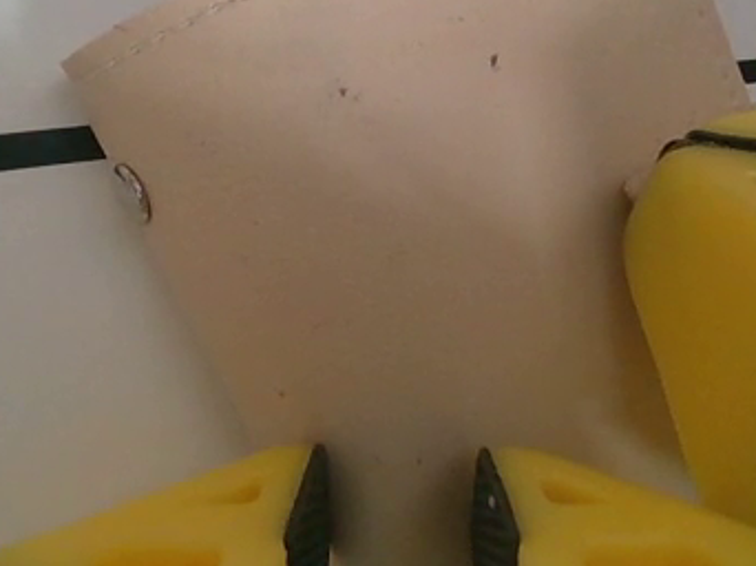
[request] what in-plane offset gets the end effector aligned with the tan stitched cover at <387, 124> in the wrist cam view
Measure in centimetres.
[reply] 0.2 centimetres to the left; 3.6 centimetres up
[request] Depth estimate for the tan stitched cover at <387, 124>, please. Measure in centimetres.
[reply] 9.2 centimetres
